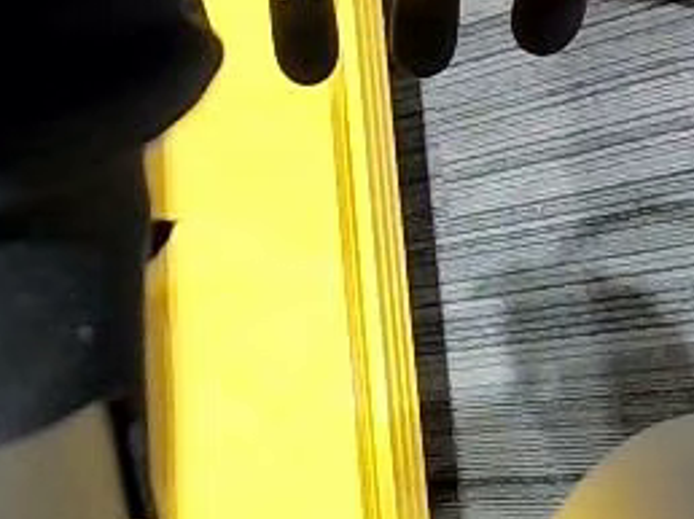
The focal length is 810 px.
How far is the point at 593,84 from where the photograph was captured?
24.00 inches

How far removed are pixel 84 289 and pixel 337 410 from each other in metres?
0.426

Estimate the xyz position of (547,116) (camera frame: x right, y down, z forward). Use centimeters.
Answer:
(15.6, -11.1, 62.8)

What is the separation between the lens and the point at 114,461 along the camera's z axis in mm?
79

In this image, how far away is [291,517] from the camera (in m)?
0.484

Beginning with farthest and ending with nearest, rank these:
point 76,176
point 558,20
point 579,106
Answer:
1. point 579,106
2. point 558,20
3. point 76,176

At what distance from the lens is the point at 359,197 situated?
493mm

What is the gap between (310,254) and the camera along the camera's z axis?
1.613 ft

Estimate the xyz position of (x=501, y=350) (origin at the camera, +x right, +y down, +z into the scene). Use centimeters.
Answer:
(12.2, 7.1, 64.8)

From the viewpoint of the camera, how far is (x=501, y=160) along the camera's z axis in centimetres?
64.7

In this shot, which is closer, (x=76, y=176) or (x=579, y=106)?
(x=76, y=176)

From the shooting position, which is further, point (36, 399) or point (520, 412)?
point (520, 412)

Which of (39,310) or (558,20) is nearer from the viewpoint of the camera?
(39,310)

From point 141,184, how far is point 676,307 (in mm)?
576

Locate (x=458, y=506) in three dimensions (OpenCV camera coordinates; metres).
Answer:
(0.089, 0.195, 0.665)

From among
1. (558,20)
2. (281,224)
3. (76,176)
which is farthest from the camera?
(281,224)

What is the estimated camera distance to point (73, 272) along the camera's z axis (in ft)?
0.210

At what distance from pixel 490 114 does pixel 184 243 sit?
0.912ft

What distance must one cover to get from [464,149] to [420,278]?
0.369 feet

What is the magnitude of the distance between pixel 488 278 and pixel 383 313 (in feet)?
0.619

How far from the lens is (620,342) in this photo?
60.5 centimetres

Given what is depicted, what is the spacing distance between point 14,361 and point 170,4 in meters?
0.030

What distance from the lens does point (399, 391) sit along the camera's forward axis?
1.626 feet
